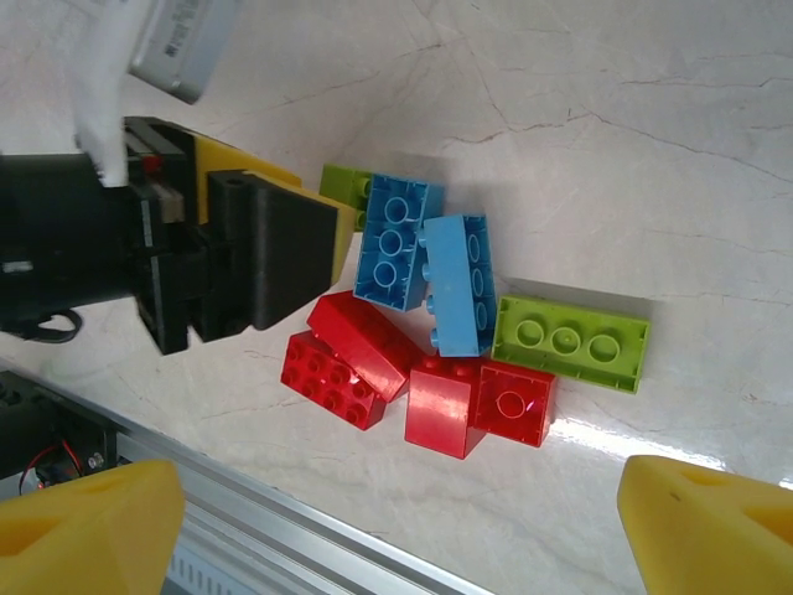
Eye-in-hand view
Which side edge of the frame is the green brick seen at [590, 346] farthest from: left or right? left
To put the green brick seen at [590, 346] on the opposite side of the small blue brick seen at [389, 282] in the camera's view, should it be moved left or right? left
